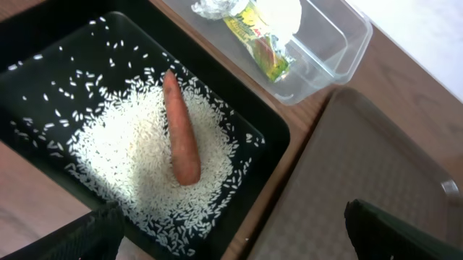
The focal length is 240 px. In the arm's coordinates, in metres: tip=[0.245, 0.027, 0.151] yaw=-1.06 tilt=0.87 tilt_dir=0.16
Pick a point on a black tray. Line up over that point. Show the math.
Black tray: pixel (32, 31)
Going straight down, the gripper lands at: (170, 213)
Offset right in the picture ≈ -0.147 m
Offset up in the picture ≈ 0.159 m
Picture right, in the arm's axes = (cos(yaw), sin(yaw)) = (cos(-1.06), sin(-1.06)) = (0.489, -0.872)
Picture up, in the arm's axes = (-sin(yaw), cos(yaw)) = (0.872, 0.489)
Move = offset right × picture right + offset up × picture up = -0.147 × (0.489, -0.872) + 0.159 × (0.872, 0.489) = (0.067, 0.206) m
New position = tip + move = (0.245, 0.027) + (0.067, 0.206) = (0.312, 0.233) m
Distance to move = √(0.067² + 0.206²) = 0.217 m
Lined up before the move (within 0.02 m)? 0.217 ≥ 0.02, so no
